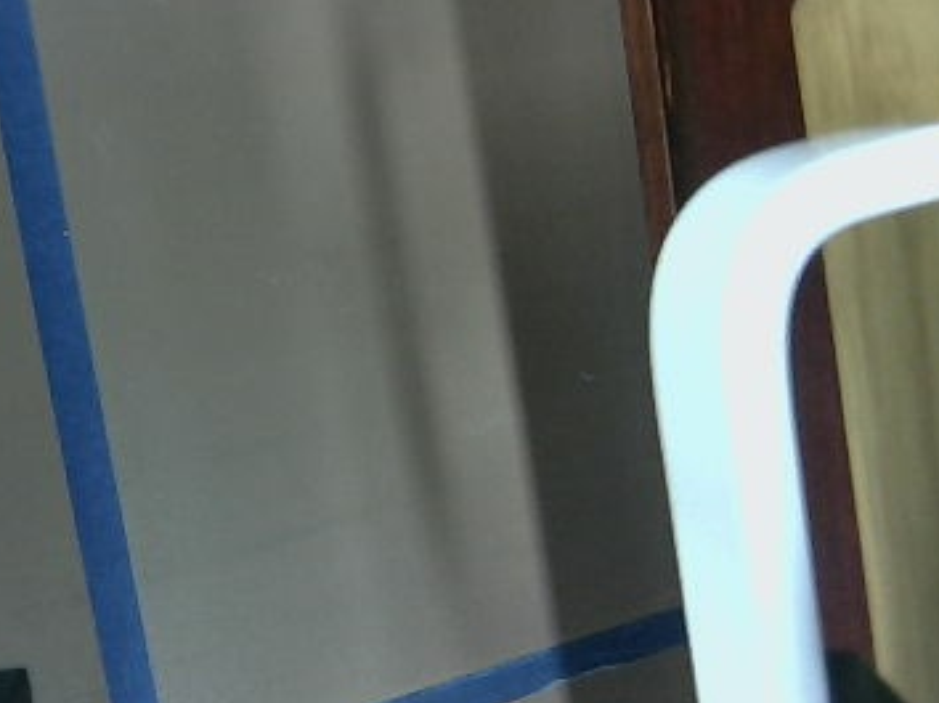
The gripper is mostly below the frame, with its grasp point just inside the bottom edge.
Are my finger tips less than 10 centimetres off from the white handle at [751, 486]?
A) Yes B) No

A) Yes

